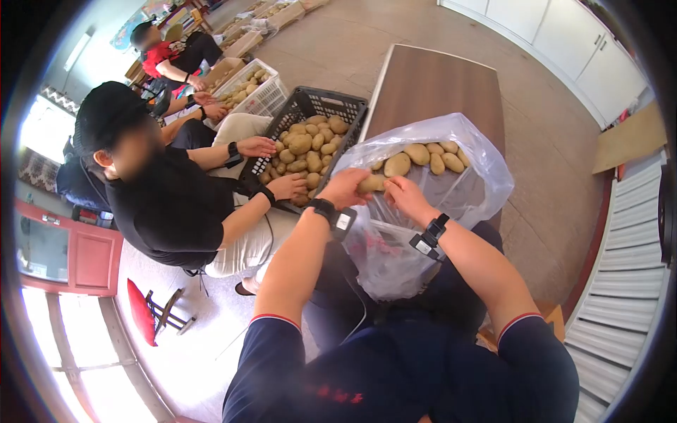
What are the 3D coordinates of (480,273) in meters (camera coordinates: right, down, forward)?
(0.246, 0.106, 0.331)

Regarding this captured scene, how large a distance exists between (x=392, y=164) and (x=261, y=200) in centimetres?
42.3

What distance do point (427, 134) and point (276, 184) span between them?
491mm

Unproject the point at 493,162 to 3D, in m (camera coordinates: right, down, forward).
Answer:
(0.384, -0.137, 0.461)

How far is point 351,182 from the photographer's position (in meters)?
0.479

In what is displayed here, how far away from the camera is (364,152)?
59.4 centimetres

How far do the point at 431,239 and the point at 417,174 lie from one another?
0.994ft

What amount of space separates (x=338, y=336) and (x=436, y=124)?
60.4 centimetres

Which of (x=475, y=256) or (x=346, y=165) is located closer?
(x=475, y=256)

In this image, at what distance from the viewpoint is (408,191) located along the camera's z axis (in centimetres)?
48.4

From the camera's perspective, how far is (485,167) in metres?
0.472

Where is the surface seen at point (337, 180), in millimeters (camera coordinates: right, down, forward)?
(-18, -74, 465)

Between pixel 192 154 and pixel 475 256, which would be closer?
pixel 475 256

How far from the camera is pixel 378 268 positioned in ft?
1.967

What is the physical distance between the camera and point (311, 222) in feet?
1.374

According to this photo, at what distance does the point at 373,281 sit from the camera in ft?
1.927

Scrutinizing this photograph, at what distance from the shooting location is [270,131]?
84.6cm

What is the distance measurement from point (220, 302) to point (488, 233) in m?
1.351

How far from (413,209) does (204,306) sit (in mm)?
1363

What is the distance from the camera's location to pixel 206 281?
1.128m
